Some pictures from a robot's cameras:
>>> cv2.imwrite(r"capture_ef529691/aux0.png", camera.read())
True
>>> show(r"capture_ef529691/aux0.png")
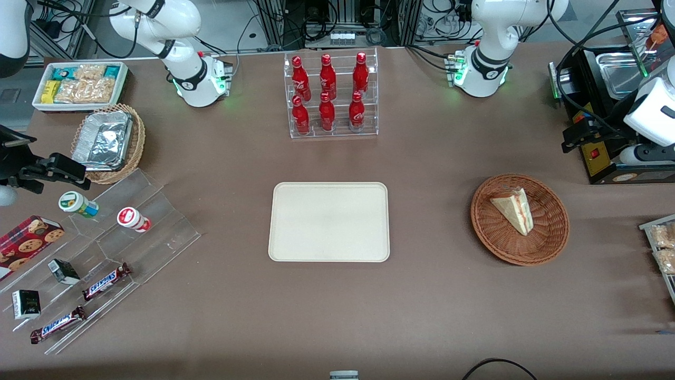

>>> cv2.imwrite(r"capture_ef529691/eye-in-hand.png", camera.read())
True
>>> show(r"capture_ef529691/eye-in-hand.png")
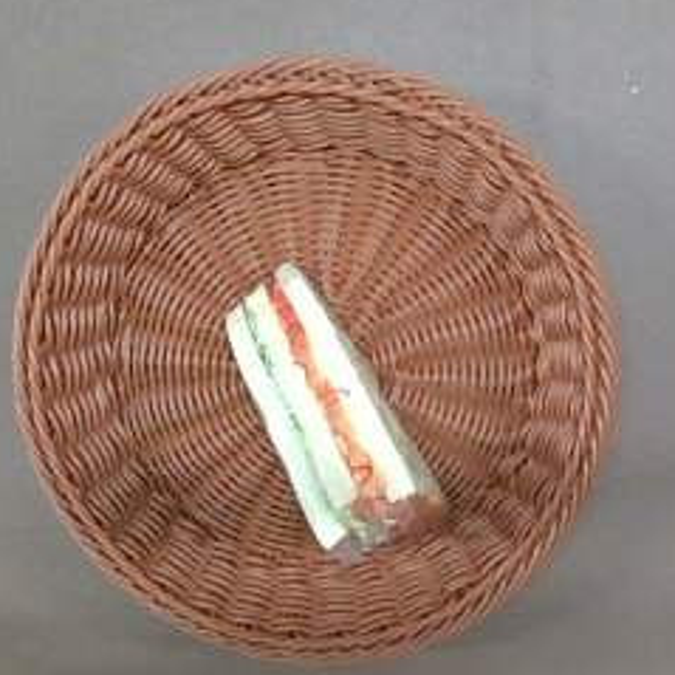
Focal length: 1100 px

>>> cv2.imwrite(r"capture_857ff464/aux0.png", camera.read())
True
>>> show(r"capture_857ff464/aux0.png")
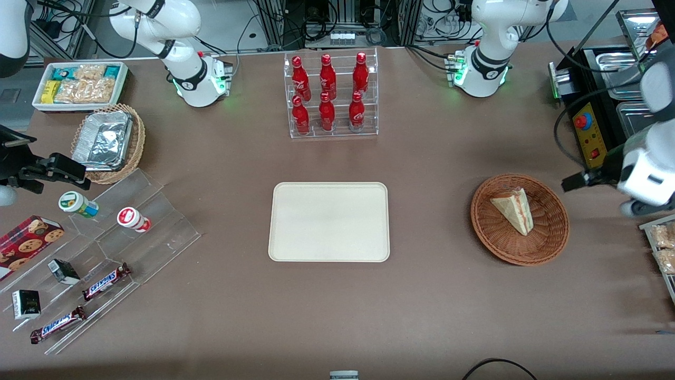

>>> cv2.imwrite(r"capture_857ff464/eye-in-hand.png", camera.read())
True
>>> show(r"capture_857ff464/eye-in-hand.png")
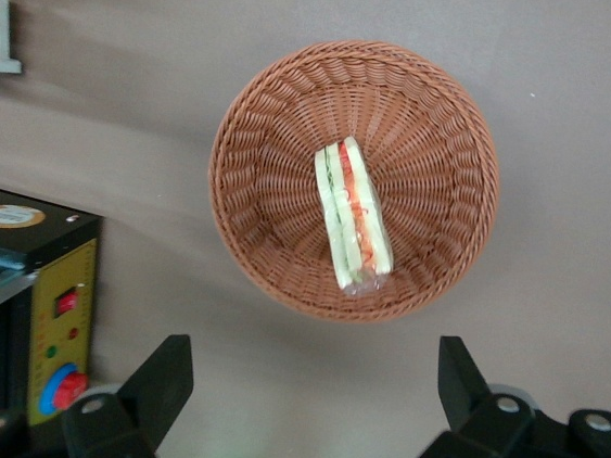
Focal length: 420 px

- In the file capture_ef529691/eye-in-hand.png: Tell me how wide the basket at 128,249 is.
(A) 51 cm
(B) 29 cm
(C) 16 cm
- B
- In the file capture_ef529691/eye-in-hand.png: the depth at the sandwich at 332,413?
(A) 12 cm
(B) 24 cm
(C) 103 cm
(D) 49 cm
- D
